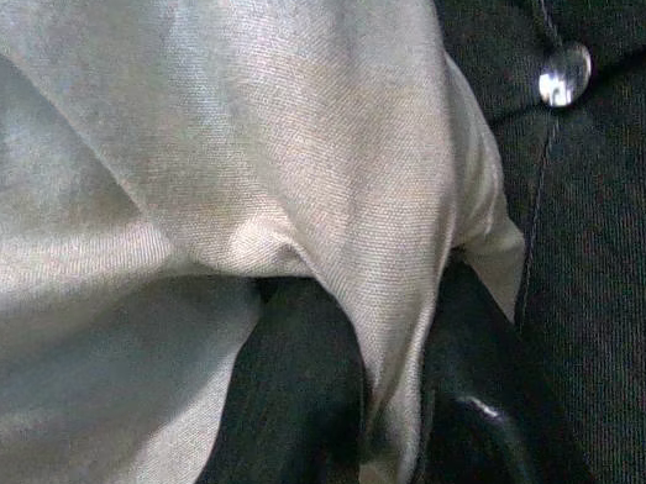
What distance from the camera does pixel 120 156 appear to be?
0.066 m

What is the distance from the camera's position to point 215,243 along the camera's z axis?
0.233ft

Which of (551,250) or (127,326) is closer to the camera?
(127,326)

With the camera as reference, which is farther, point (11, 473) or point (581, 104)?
point (581, 104)

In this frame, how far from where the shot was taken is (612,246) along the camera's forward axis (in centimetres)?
13.5

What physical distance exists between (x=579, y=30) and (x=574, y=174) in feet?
0.135

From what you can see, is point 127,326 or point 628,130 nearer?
point 127,326

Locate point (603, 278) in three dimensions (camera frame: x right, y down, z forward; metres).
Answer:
(0.077, 0.010, 0.137)

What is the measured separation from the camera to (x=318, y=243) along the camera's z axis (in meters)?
0.064

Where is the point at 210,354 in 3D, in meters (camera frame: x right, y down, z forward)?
(-0.019, 0.019, 0.087)

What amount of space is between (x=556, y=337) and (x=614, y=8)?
9.3 cm

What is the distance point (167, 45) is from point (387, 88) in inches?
1.19

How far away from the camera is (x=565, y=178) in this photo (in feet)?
0.478

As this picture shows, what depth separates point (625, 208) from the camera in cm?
13.2

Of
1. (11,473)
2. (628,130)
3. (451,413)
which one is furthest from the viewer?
(628,130)

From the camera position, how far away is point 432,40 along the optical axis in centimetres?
7.0

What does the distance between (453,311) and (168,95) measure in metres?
0.047

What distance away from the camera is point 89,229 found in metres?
0.071

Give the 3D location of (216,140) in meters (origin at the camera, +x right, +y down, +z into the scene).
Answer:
(-0.014, -0.014, 0.067)

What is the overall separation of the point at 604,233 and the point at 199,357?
4.41 inches

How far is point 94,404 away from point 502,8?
6.32 inches

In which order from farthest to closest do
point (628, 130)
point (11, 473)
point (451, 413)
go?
point (628, 130) → point (11, 473) → point (451, 413)

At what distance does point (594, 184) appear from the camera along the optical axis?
13.9 cm
